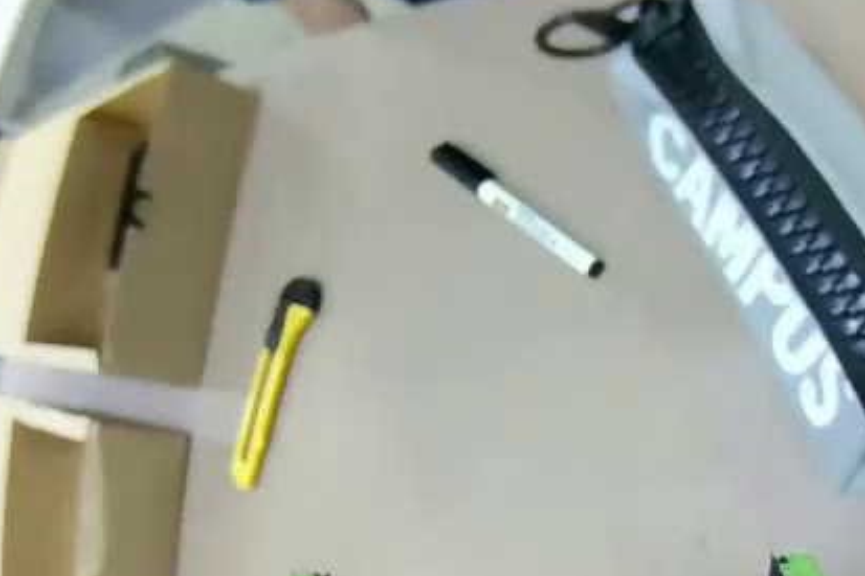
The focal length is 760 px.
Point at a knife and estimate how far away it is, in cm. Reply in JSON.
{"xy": [273, 382], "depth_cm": 49.0}
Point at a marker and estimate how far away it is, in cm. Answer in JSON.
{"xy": [518, 210], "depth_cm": 39.6}
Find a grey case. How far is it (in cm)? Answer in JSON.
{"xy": [809, 250], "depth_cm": 22.6}
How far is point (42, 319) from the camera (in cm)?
60.8
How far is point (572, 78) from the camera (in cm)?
39.6
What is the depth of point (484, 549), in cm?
38.7
